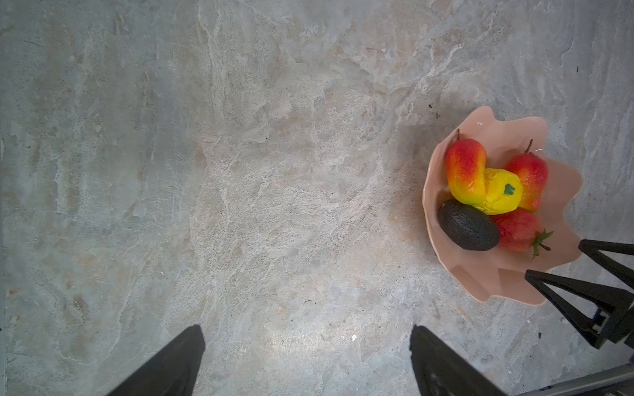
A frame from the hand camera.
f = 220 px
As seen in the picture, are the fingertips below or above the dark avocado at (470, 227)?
below
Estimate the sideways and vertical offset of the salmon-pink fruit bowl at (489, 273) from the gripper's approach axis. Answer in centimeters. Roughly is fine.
right by 27 cm; down by 14 cm
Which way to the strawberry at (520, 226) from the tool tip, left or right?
right
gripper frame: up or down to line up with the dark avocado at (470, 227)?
down
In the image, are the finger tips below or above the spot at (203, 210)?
below
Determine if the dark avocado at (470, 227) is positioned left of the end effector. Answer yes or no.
no
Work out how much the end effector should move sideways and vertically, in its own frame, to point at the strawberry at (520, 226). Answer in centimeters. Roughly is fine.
right by 32 cm; down by 9 cm
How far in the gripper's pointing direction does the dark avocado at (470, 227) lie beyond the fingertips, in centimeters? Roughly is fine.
~21 cm
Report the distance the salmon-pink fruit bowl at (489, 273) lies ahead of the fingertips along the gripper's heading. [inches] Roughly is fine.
~7 in
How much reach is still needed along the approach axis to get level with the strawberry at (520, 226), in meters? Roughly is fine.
~0.22 m
